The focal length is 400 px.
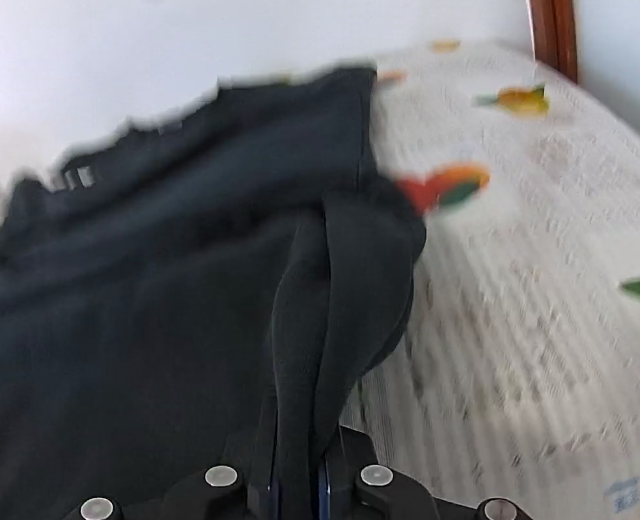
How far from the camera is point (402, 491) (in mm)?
68

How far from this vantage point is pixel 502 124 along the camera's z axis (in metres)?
0.300

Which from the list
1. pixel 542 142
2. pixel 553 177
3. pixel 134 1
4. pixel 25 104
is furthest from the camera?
pixel 25 104

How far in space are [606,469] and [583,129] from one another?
0.274 meters

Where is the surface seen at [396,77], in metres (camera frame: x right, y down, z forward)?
(0.092, -0.216, 0.433)

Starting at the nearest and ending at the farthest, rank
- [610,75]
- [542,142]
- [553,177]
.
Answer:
[553,177] → [542,142] → [610,75]

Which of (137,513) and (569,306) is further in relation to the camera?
(569,306)

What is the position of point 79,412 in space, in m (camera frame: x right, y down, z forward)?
(-0.122, 0.075, 0.166)

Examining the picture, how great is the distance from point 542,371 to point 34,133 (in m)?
0.770

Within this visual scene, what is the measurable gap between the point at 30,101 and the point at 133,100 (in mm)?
202

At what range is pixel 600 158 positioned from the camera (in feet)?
0.789

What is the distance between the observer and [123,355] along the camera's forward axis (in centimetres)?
19.1

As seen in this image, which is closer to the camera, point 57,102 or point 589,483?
point 589,483

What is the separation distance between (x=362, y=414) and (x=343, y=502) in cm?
9.1

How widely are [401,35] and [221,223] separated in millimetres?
440

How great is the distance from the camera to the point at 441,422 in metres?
0.146

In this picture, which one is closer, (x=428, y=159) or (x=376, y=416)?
(x=376, y=416)

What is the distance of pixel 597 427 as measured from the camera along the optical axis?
0.121m

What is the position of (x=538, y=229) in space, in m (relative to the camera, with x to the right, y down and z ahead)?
(0.126, -0.020, 0.207)

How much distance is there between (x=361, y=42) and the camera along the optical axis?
1.699 ft

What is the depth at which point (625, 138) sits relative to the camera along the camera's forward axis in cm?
25.2

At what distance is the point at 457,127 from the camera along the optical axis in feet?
1.022

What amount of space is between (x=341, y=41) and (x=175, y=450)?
1.796ft
